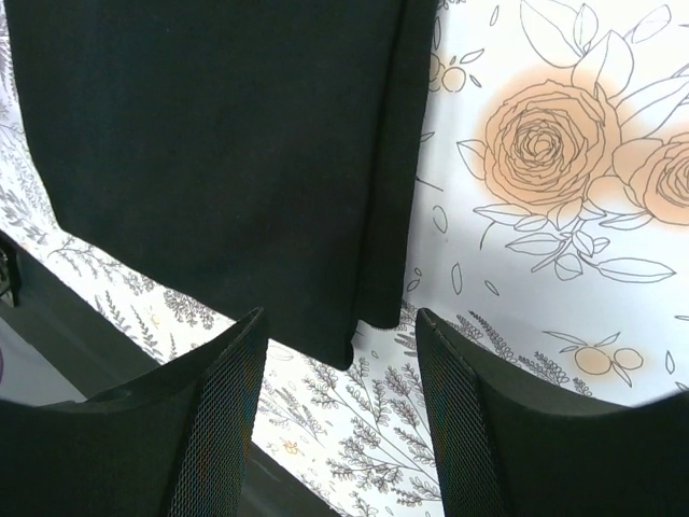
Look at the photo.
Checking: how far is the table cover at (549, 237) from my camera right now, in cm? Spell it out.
fourteen centimetres
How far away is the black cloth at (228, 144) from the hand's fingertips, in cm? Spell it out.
nine centimetres
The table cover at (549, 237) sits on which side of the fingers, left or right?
right
